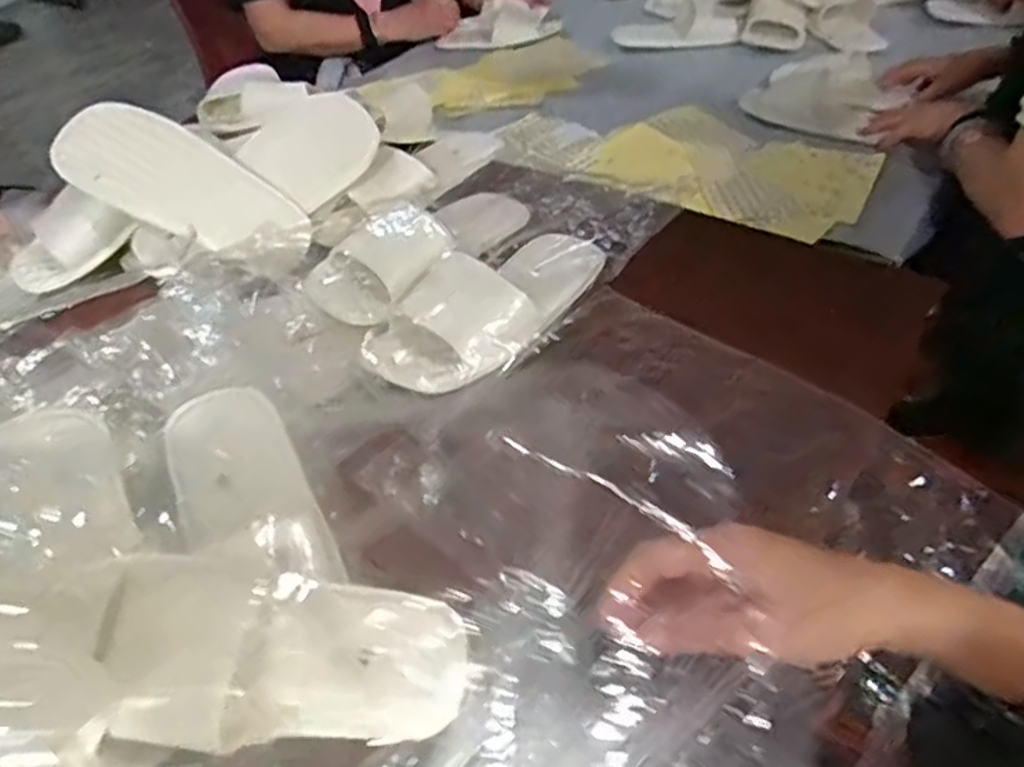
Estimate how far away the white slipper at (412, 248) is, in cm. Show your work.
Edges: (322, 310), (494, 192)
True span parallel to the image plane ≈ 19.9 cm
Span in the image = √((494 - 322)² + (310 - 192)²) = 209 px
Focal length ≈ 780 px
Distance = focal length · true span / span in the image = 780 · 19.9 / 209 = 74.3 cm
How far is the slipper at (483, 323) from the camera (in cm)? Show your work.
Edges: (402, 388), (557, 233)
True span parallel to the image plane ≈ 18.8 cm
Span in the image = √((557 - 402)² + (388 - 233)²) = 219 px
Distance = focal length · true span / span in the image = 780 · 18.8 / 219 = 67.0 cm
